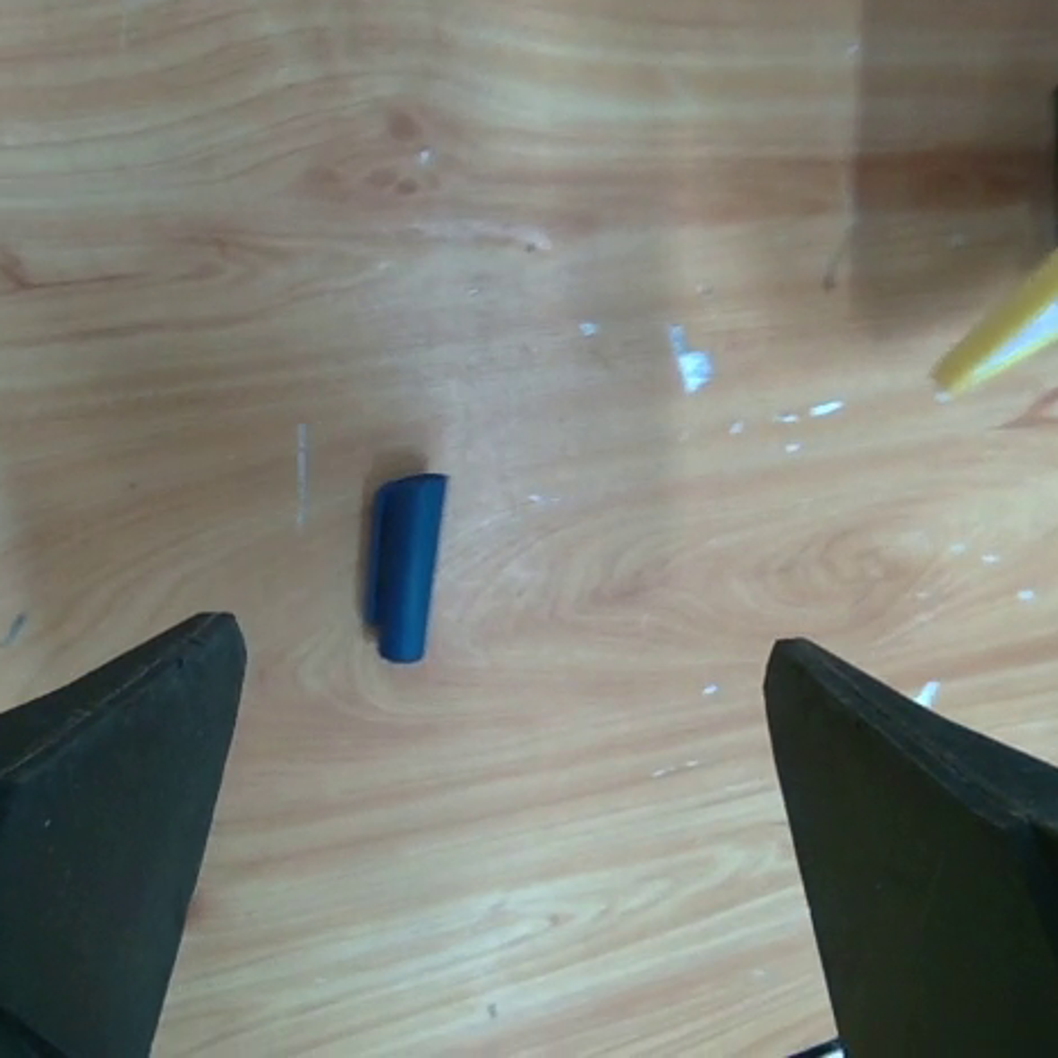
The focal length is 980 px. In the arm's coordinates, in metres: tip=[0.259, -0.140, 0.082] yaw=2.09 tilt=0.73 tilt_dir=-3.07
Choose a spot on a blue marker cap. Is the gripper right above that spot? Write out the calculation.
Blue marker cap: pixel (406, 560)
Going straight down, the gripper lands at: (392, 545)
Offset right in the image ≈ 0.002 m
Offset up in the image ≈ -0.004 m
Image right, in the arm's axes = (cos(yaw), sin(yaw)) = (cos(2.09), sin(2.09)) = (-0.496, 0.868)
Image up, in the arm's axes = (-sin(yaw), cos(yaw)) = (-0.868, -0.496)
Move = offset right × image right + offset up × image up = 0.002 × (-0.496, 0.868) + (-0.004) × (-0.868, -0.496) = (0.002, 0.004) m
Goal = tip + move = (0.259, -0.140) + (0.002, 0.004) = (0.261, -0.136) m
Length of the move = √(0.002² + 0.004²) = 0.004 m
Lined up (within 0.02 m)? 0.004 < 0.02, so yes
